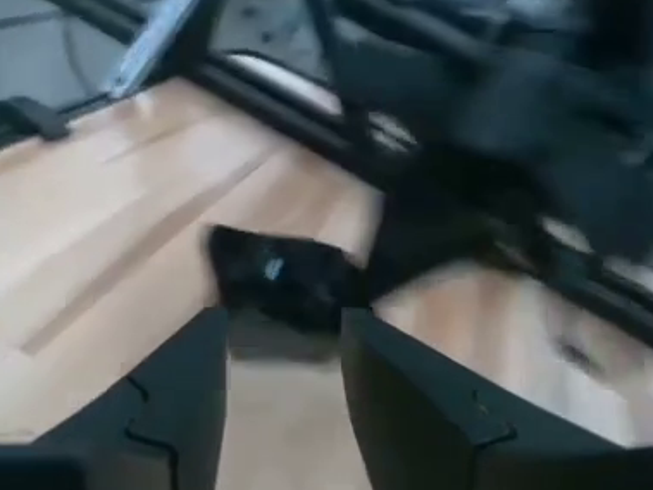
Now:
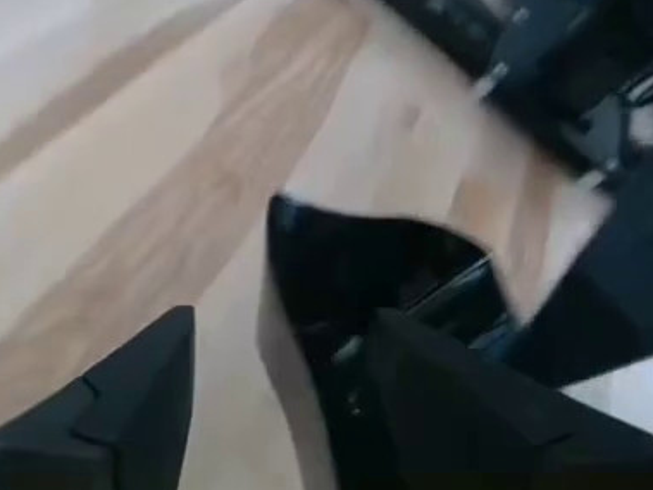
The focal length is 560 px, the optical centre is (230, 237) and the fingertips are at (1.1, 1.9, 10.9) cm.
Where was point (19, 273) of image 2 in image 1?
[115, 355]
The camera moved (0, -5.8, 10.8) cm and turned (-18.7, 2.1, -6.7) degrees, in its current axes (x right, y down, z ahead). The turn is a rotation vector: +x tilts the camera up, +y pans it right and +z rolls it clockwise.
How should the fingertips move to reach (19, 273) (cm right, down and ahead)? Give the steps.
Same point in image 1: (115, 355)
Lens distortion: small
Corrected for the turn = (115, 355) rotated by (18.7, -2.1, 6.7) degrees = (92, 155)
Shift in y = 155 - 273 = -118 px
Pixels from centre = 155 - 237 = -82 px
Depth = (focal length * move down - pixels from centre * move ahead) / shift = (560 * (-5.8) - (-82) * 10.8) / (-118) = (-3248 - (-885.6)) / (-118) = -2362.4 / (-118) = 20.0 cm
Right of the camera = (x - centre x) * depth / focal length = (19 - 230) * 20.0 / 560 = -7.5 cm
Down from the camera = (y - centre y) * depth / focal length = (273 - 237) * 20.0 / 560 = 1.3 cm
From the fingertips = (right, down, depth) - fingertips = (-7.5, 1.3, 20.0) - (1.1, 1.9, 10.9) = (-8.6, -0.6, 9.1) cm
Is that point where the fingertips would close? no
